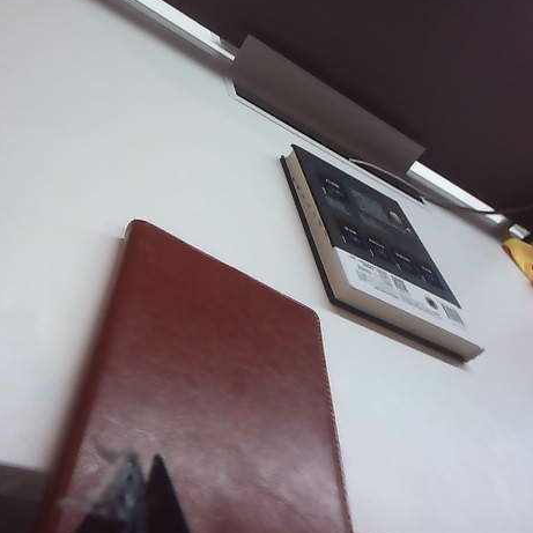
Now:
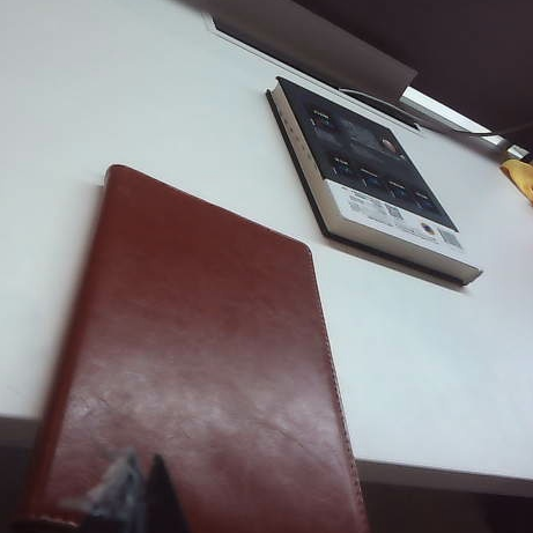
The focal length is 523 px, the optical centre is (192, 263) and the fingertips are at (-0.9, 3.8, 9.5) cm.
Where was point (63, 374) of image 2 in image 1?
[74, 427]
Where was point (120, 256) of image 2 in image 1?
[137, 311]
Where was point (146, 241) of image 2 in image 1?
[162, 297]
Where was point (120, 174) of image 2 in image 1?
[141, 229]
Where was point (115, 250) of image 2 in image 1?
[132, 304]
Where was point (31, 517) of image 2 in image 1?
out of view
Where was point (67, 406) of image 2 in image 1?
[78, 461]
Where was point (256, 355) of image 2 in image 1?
[262, 421]
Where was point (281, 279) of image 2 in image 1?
[290, 345]
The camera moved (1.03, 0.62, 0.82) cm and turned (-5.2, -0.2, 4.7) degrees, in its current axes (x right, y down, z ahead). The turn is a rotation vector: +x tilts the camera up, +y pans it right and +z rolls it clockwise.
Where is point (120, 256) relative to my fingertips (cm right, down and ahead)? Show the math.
In image 1: (137, 311)
Lens distortion: small
Without the rotation = (137, 311) rotated by (5.2, 0.2, -4.7) degrees = (141, 268)
Shift in x = 141 - 120 = 21 px
Pixels from centre = 141 - 192 = -51 px
Depth = (focal length * move right - pixels from centre * move ahead) / shift = (523 * 1.03 - (-51) * 0.82) / 21 = (538.69 - (-41.82)) / 21 = 580.51 / 21 = 27.6 cm
Right of the camera = (x - centre x) * depth / focal length = (120 - 192) * 27.6 / 523 = -3.8 cm
Down from the camera = (y - centre y) * depth / focal length = (256 - 263) * 27.6 / 523 = -0.4 cm
Offset = (right, down, depth) - fingertips = (-3.8, -0.4, 27.6) - (-0.9, 3.8, 9.5) = (-2.9, -4.2, 18.1) cm
Between the fingers? no
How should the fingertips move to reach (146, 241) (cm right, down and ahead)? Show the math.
In image 1: (162, 297)
Lens distortion: small
Without the rotation = (162, 297) rotated by (5.2, 0.2, -4.7) degrees = (165, 252)
Shift in x = 165 - 146 = 19 px
Pixels from centre = 165 - 192 = -27 px
Depth = (focal length * move right - pixels from centre * move ahead) / shift = (523 * 1.03 - (-27) * 0.82) / 19 = (538.69 - (-22.14)) / 19 = 560.83 / 19 = 29.5 cm
Right of the camera = (x - centre x) * depth / focal length = (146 - 192) * 29.5 / 523 = -2.6 cm
Down from the camera = (y - centre y) * depth / focal length = (241 - 263) * 29.5 / 523 = -1.2 cm
Offset = (right, down, depth) - fingertips = (-2.6, -1.2, 29.5) - (-0.9, 3.8, 9.5) = (-1.7, -5.0, 20.0) cm
Between the fingers? no
